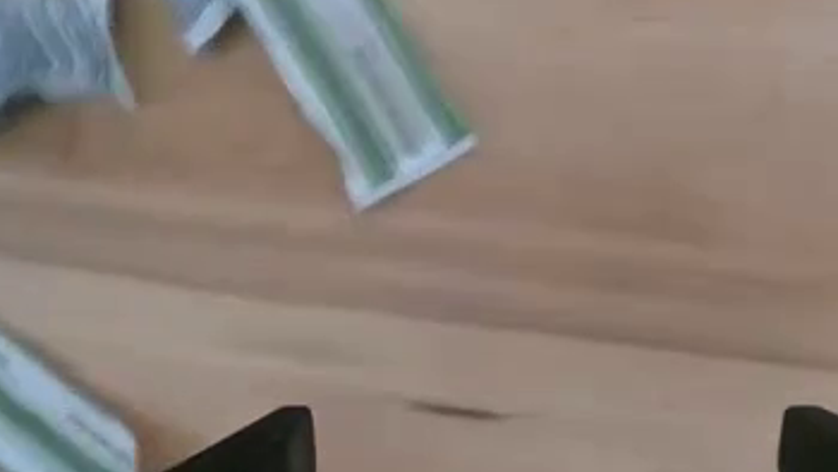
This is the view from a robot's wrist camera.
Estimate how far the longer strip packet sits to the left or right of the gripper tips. That's 4.8 cm to the left.
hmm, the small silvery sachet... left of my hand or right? It's left for the small silvery sachet.
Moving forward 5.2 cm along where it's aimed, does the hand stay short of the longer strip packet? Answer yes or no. Yes
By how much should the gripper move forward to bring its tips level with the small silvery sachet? The small silvery sachet is 10.9 cm ahead.
